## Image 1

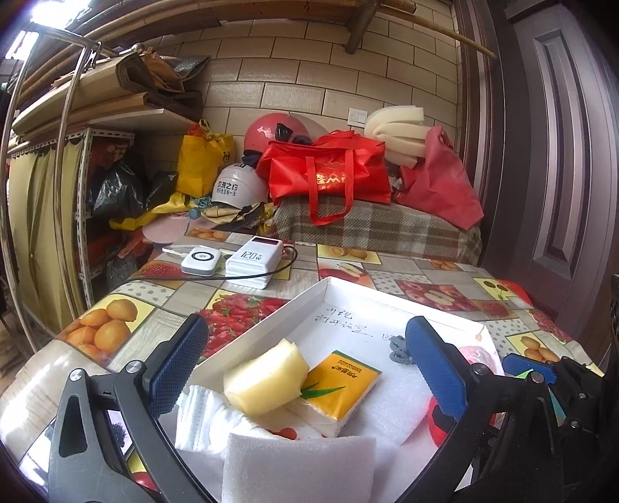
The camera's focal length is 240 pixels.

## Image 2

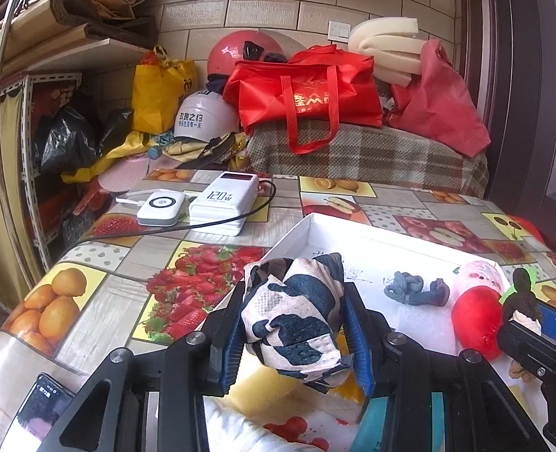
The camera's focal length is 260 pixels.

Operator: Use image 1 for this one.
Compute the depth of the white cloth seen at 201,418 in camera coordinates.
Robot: ~10.7 centimetres.
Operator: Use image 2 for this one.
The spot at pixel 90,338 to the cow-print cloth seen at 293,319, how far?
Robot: ~18.7 centimetres.
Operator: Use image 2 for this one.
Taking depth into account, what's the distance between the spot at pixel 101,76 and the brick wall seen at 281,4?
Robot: ~77.3 centimetres.
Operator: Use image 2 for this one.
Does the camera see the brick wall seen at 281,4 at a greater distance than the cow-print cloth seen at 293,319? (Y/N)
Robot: Y.
